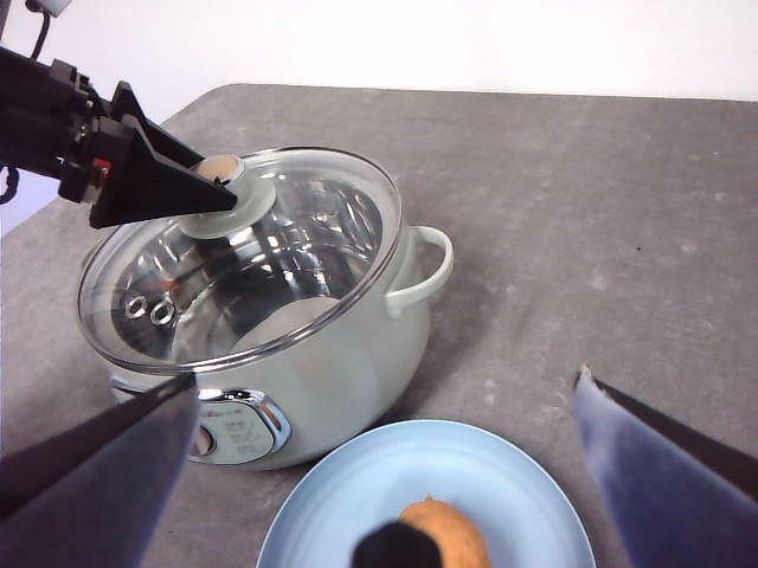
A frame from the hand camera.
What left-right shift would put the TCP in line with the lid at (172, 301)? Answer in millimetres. 175 millimetres to the left
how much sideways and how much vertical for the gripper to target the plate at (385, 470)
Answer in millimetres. 2 millimetres to the left, 187 millimetres down
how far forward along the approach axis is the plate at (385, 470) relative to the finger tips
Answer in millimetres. 187 millimetres
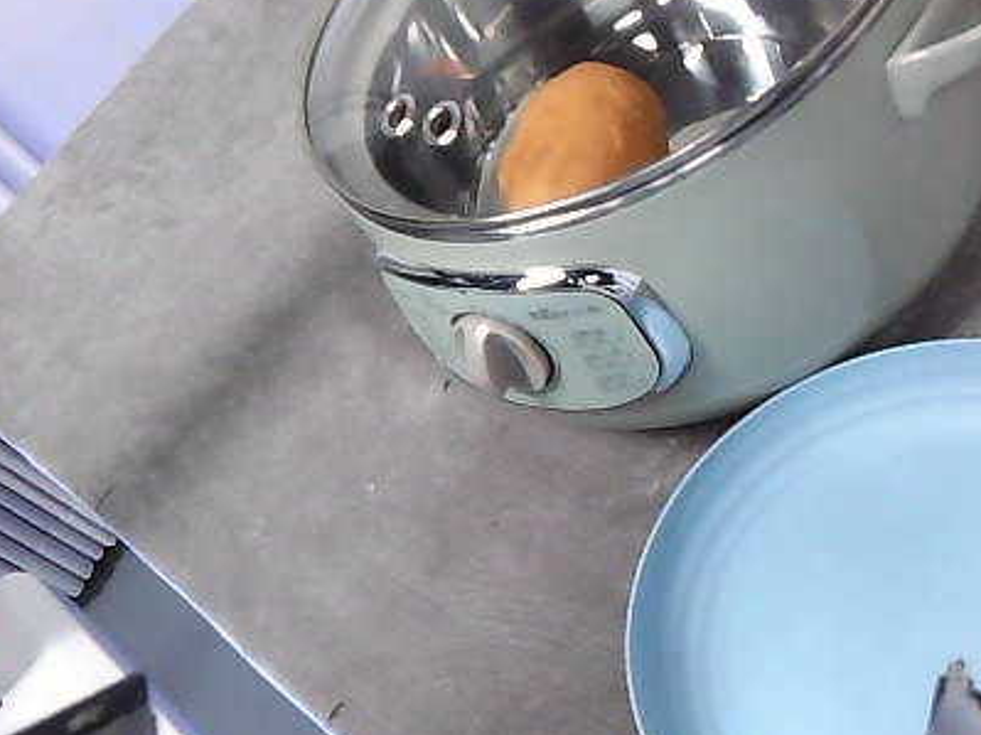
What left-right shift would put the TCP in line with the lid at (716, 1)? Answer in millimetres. 73 millimetres to the right
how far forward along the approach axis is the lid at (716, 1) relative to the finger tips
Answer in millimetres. 401 millimetres
